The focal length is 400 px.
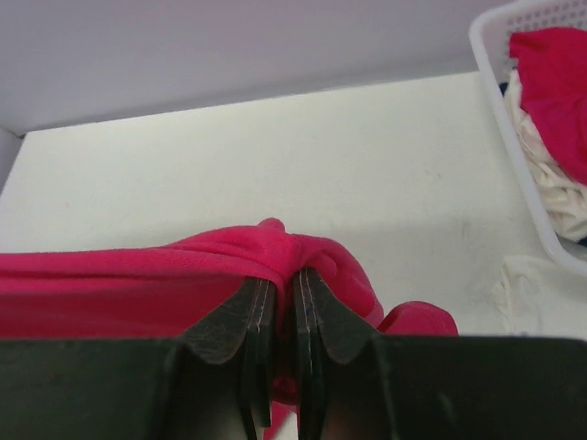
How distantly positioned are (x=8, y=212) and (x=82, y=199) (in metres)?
0.182

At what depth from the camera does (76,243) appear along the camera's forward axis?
0.671 m

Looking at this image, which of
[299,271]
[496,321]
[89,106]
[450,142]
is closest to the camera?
[299,271]

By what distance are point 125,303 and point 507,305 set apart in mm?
413

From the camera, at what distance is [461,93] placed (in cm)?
57.4

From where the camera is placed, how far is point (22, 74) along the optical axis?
0.685 m

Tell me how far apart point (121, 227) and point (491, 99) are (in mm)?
576

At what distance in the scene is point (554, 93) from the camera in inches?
17.60

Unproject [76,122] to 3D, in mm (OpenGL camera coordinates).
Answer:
(-456, 205, -811)

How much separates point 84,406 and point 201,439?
1.5 cm

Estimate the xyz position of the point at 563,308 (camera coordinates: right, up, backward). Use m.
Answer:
(0.277, -0.091, -0.406)

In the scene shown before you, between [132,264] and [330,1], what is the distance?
49.2 centimetres

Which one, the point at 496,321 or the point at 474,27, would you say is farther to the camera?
the point at 474,27

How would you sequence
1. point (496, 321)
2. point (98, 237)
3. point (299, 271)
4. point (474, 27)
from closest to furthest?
point (299, 271) < point (496, 321) < point (474, 27) < point (98, 237)

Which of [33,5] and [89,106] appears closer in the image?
[33,5]

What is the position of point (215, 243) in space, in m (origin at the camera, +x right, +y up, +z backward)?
(-0.027, -0.008, -0.138)

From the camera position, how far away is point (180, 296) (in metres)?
0.147

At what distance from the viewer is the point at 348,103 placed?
62.8cm

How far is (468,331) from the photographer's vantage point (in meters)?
0.444

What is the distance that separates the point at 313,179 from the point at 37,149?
0.625 meters

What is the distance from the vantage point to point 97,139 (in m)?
0.773

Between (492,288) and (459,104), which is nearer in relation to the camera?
(492,288)

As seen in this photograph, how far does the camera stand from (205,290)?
0.465ft
